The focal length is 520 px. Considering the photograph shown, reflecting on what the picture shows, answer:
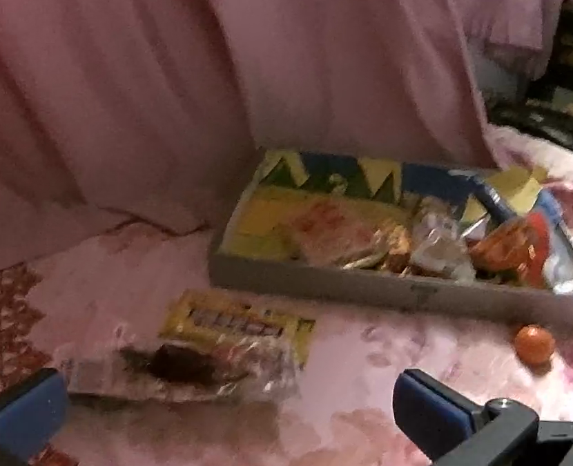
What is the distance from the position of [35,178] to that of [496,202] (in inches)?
19.28

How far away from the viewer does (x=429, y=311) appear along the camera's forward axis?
426 mm

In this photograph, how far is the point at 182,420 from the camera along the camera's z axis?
30.6 cm

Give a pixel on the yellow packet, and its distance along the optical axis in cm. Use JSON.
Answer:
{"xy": [237, 323], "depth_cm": 38.1}

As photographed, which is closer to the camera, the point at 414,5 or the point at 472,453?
the point at 472,453

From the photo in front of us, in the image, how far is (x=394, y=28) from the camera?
567 mm

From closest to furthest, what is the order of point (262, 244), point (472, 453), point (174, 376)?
point (472, 453), point (174, 376), point (262, 244)

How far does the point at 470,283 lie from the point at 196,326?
226mm

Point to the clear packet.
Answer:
[183, 369]

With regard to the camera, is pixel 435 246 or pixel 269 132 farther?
pixel 269 132

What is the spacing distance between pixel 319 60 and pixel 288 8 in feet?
0.271

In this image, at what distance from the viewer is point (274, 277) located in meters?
0.435

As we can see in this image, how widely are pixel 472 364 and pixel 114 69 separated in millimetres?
454

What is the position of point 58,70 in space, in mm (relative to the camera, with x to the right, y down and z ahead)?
(-223, -165, 455)

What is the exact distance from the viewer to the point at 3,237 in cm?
44.7

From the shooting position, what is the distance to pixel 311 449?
297 millimetres

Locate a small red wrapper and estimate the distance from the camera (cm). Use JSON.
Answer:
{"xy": [54, 462], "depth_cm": 26.0}

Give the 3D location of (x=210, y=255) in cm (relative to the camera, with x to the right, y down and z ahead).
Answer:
(-6.5, 1.9, 43.7)

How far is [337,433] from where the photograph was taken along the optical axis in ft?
1.019

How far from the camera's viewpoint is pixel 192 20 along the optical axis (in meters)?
0.545
